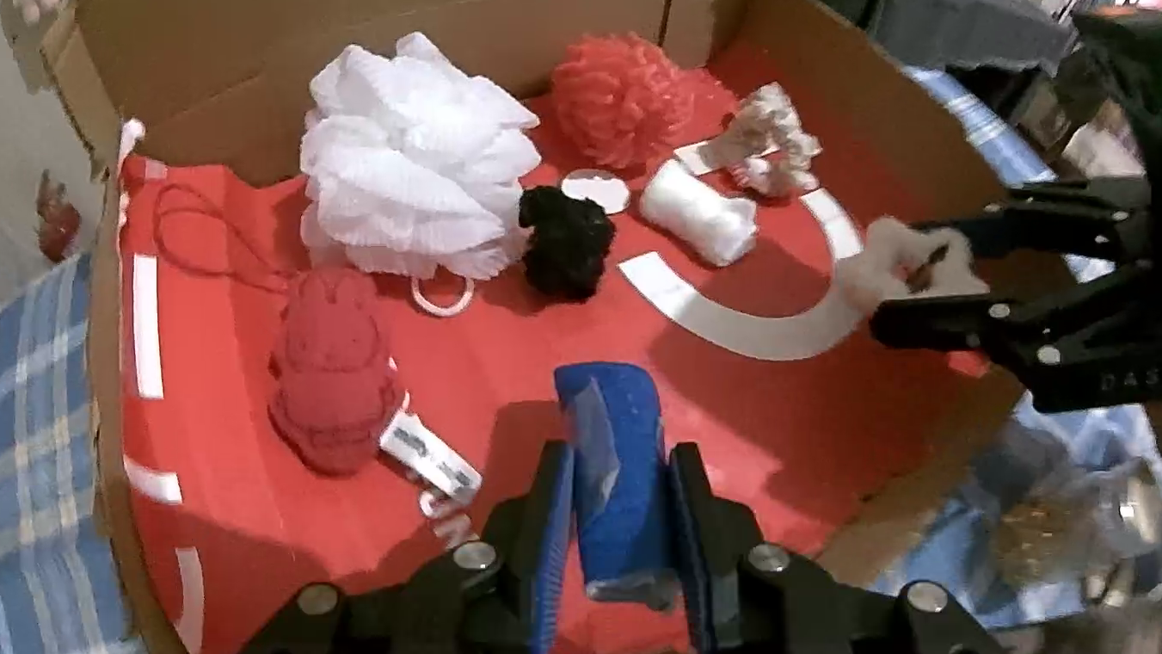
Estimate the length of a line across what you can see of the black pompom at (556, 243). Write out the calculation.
Physical size ≈ 3.0 cm
Edges: (526, 243), (611, 243)
Size in the image = 611 - 526 = 85 px
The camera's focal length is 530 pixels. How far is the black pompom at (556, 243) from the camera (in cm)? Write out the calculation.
Depth = focal length · physical size / size in the image = 530 · 3.0 / 85 = 18.7 cm
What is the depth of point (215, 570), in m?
0.11
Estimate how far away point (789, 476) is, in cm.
18.3
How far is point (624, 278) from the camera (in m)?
0.21
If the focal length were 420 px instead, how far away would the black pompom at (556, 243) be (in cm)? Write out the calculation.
Depth = focal length · physical size / size in the image = 420 · 3.0 / 85 = 14.8 cm
